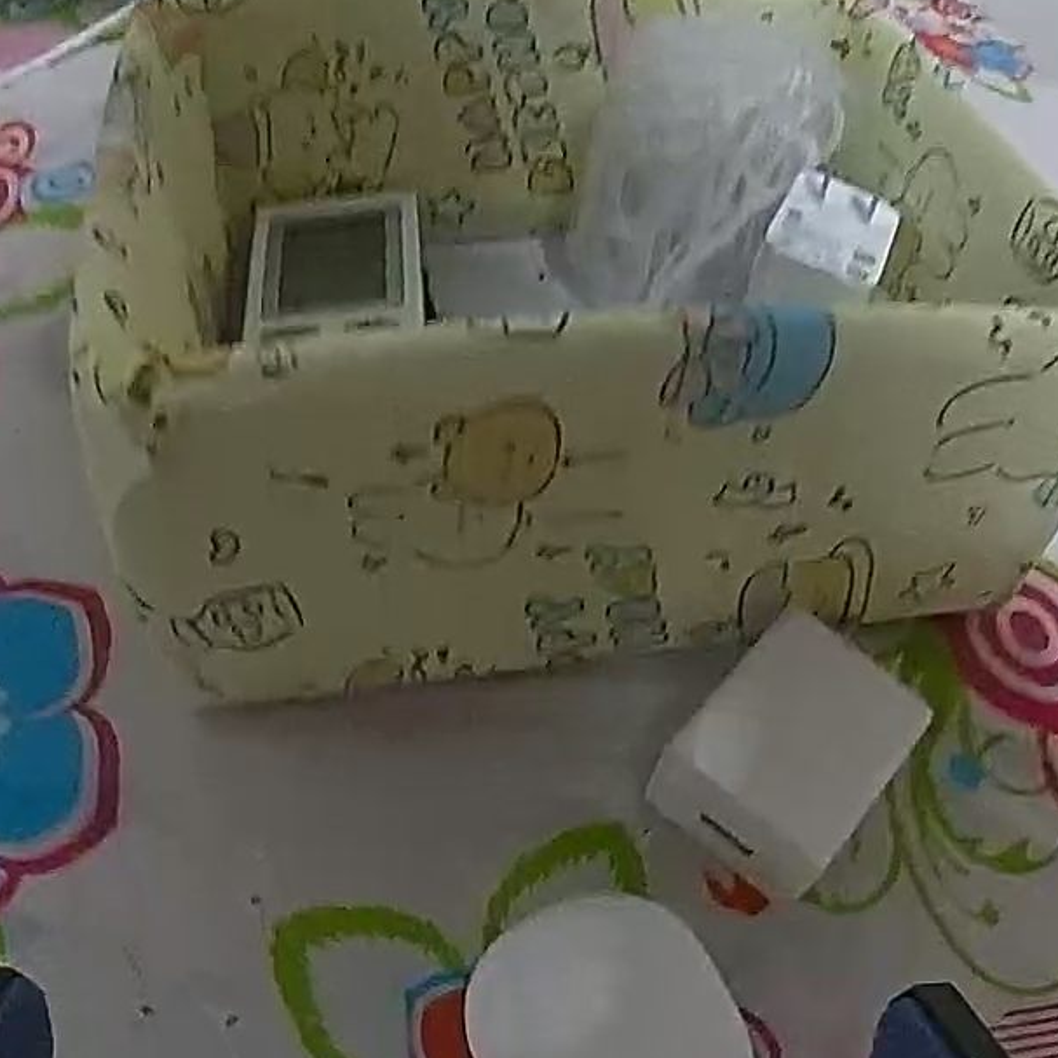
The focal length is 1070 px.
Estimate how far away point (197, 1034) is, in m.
0.193
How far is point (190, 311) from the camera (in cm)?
20.8
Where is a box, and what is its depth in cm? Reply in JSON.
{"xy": [455, 495], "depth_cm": 16.9}
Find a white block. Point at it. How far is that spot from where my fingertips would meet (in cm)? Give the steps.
Where the fingertips would meet: pixel (452, 959), depth ≈ 13.1 cm
White block: pixel (793, 748), depth ≈ 20.0 cm
Ahead = object depth − fingertip depth = 20.0 − 13.1 = 6.9 cm
Right of the fingertips ≈ 6.6 cm
Down from the fingertips ≈ -2.2 cm
Distance = √(ahead² + right² + down²) = √(6.9² + 6.6² + (-2.2)²) = 9.8 cm
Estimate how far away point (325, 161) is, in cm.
26.3
